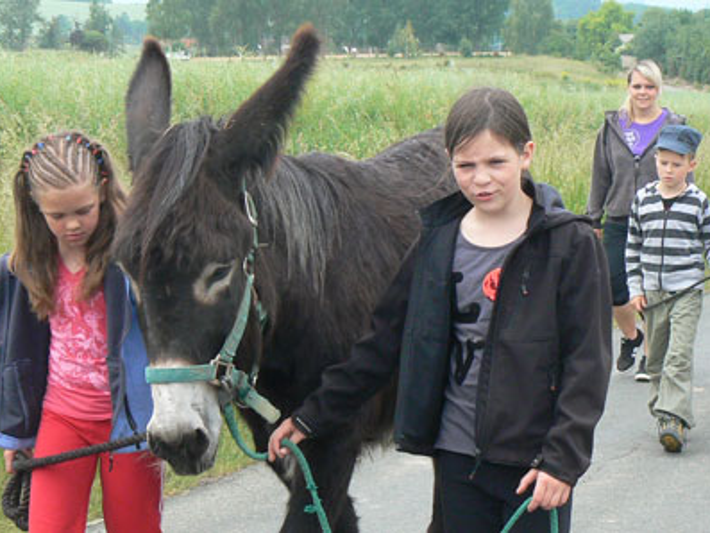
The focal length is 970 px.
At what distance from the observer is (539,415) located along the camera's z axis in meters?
2.48

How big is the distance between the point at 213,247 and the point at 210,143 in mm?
320

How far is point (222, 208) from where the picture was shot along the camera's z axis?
2524 mm

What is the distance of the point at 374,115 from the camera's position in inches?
542

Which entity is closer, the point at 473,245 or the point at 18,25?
the point at 473,245

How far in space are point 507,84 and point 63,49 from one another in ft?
28.3

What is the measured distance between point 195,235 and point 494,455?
95 cm

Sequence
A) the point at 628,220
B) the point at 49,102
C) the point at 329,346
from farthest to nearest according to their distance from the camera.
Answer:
1. the point at 49,102
2. the point at 628,220
3. the point at 329,346

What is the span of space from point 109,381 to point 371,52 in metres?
30.2

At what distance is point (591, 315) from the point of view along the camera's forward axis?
96.2 inches

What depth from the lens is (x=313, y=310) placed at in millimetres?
2944

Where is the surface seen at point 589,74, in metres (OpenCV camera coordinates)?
(12.32, -10.11, 50.83)

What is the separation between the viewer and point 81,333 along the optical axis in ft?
9.93

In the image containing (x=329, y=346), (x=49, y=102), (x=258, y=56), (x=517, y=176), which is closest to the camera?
(x=517, y=176)

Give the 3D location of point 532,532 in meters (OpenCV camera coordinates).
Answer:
(0.47, 0.70, 2.55)

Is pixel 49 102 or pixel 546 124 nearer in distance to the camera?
pixel 49 102

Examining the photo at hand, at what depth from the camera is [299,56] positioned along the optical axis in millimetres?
2673

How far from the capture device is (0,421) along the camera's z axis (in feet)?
9.77

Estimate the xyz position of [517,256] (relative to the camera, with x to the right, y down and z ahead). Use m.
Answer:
(0.42, -0.03, 2.50)

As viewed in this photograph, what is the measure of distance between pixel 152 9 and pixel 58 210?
31268 mm

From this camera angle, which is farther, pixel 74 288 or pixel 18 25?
pixel 18 25

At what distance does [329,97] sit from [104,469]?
1107 cm

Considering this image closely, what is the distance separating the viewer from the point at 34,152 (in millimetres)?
2937
